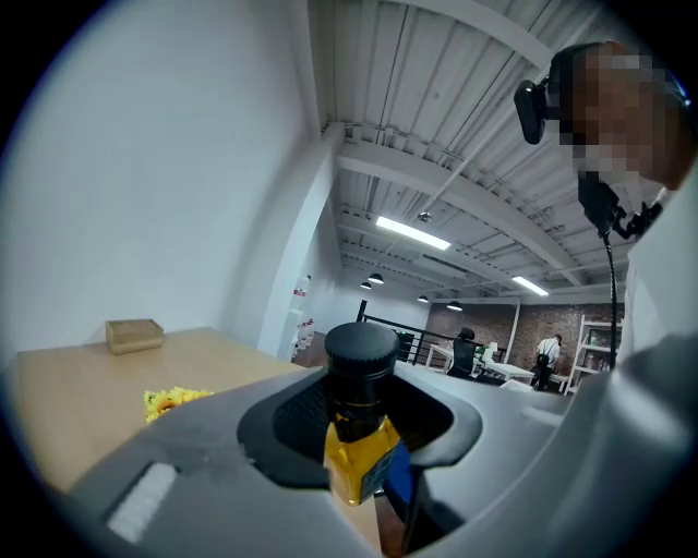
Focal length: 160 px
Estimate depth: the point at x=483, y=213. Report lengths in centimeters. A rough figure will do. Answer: 161 centimeters
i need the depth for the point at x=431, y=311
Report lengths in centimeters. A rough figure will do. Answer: 480 centimeters
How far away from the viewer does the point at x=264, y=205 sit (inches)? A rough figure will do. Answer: 44 inches
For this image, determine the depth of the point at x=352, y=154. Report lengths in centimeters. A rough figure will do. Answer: 159 centimeters
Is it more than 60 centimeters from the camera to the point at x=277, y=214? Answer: yes
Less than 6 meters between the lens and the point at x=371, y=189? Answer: yes
